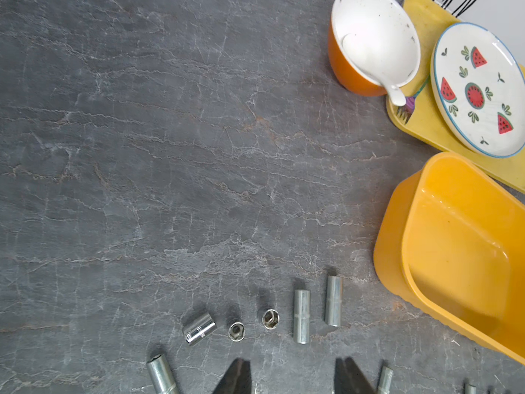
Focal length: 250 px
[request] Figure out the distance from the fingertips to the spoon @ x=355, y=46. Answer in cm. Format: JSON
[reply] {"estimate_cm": 35.8}
